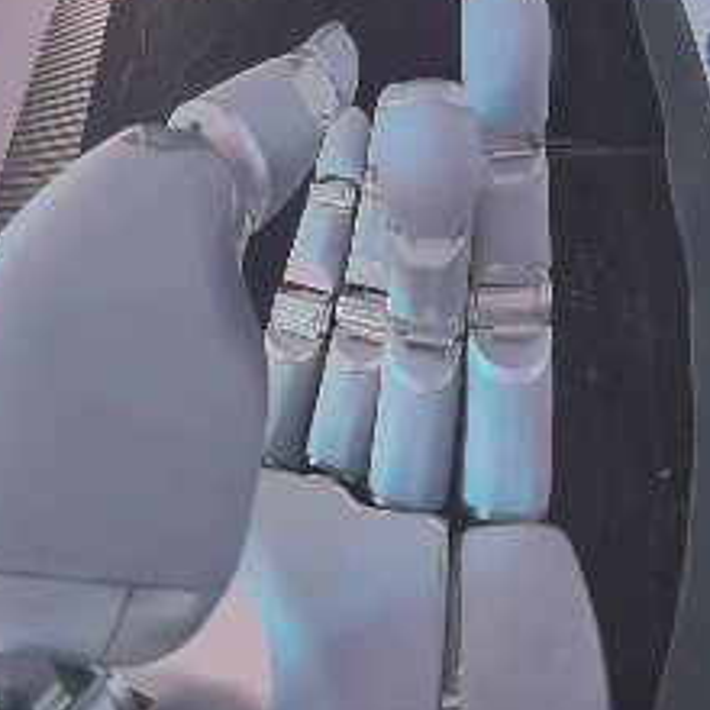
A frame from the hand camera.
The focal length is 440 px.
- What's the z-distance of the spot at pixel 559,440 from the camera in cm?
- Approximately 73.4 centimeters
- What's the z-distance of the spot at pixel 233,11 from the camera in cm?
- Approximately 88.3 centimeters
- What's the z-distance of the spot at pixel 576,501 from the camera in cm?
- Approximately 71.4 centimeters
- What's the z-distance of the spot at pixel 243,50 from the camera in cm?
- Approximately 86.6 centimeters
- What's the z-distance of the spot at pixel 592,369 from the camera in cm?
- Approximately 73.9 centimeters
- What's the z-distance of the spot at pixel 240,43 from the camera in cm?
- Approximately 87.0 centimeters
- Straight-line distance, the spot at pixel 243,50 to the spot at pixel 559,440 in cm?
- Approximately 90.5 centimeters
